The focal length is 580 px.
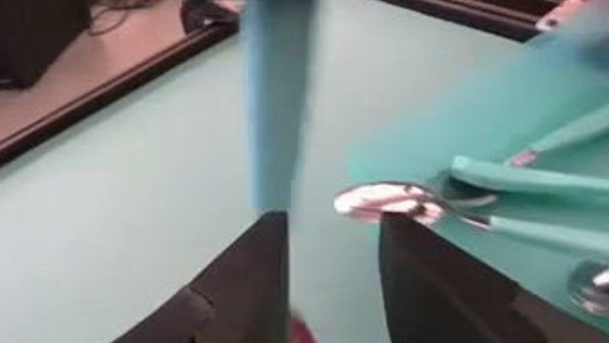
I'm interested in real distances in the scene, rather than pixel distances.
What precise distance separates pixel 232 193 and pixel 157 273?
8.4cm

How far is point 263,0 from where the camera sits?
0.356ft

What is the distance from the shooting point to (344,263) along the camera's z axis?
374 mm

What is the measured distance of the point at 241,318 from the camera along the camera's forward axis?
0.067 meters

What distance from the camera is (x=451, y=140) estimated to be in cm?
44.1

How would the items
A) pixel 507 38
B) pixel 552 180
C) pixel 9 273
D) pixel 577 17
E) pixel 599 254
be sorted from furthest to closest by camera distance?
pixel 507 38 → pixel 577 17 → pixel 9 273 → pixel 552 180 → pixel 599 254

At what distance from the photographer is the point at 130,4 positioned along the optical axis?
285.4 cm

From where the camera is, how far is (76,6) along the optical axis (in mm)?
2671

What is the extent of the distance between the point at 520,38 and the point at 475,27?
0.155 ft

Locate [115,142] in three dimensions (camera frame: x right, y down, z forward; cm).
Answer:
(-17.0, -2.6, 51.6)

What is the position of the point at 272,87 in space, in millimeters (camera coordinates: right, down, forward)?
(-6, -16, 111)

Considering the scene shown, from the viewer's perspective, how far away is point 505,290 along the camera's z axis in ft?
0.248

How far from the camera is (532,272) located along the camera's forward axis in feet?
1.117

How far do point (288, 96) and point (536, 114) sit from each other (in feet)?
1.231

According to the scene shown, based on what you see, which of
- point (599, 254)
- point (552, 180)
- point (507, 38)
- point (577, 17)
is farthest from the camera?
point (507, 38)

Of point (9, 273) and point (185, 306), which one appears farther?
point (9, 273)

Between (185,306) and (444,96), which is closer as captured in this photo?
(185,306)

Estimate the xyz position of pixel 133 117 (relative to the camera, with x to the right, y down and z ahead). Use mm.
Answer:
(-161, -51, 541)

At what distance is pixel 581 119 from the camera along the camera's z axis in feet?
1.380

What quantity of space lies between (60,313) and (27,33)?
7.563 feet

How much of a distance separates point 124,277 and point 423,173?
22.0 centimetres

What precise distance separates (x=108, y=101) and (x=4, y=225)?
0.163 meters
